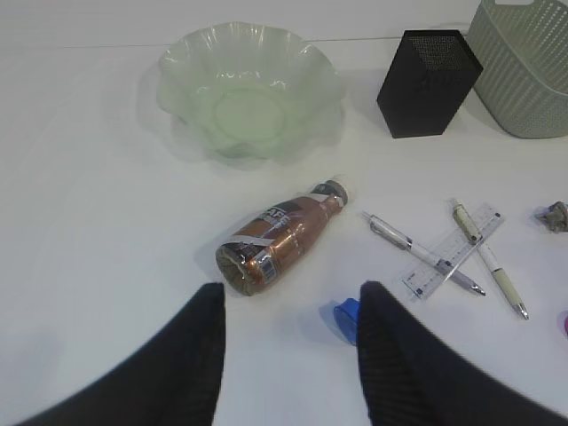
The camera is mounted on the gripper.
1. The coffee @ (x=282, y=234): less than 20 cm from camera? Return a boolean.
False
